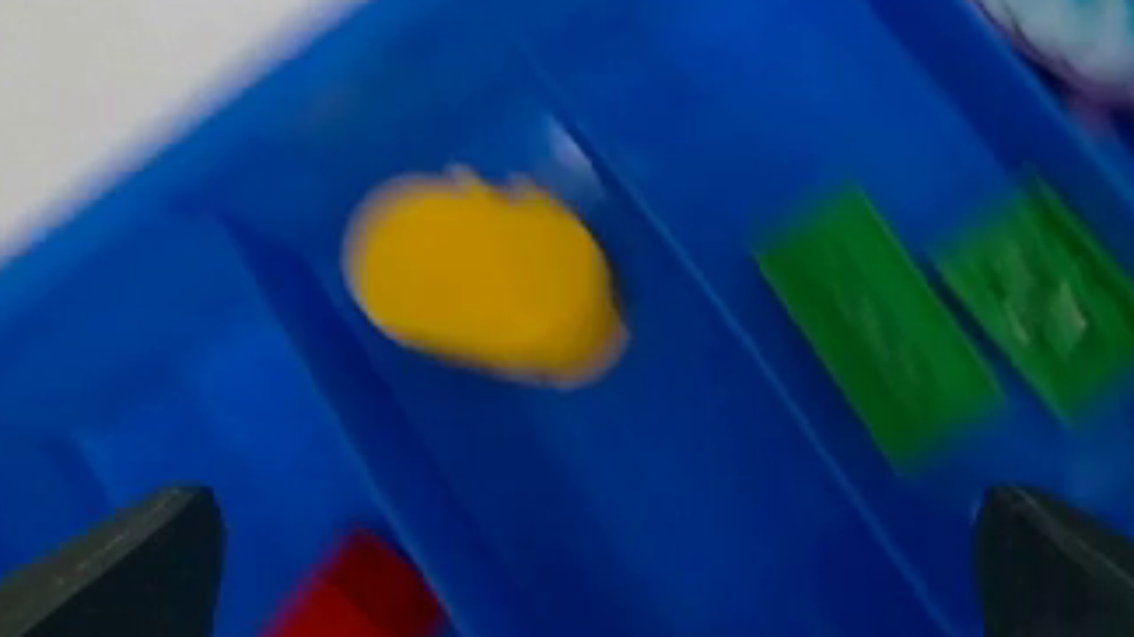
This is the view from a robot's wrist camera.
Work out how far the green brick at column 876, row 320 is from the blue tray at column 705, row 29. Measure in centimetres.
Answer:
About 9.3 centimetres, straight-line.
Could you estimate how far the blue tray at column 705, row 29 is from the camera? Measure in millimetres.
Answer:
It's roughly 364 millimetres from the lens.
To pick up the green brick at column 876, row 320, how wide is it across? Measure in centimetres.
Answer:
I'd estimate 3.1 centimetres.
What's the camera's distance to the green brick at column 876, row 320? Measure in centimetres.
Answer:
Depth: 33.1 centimetres.
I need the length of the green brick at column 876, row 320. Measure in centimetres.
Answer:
6.3 centimetres.
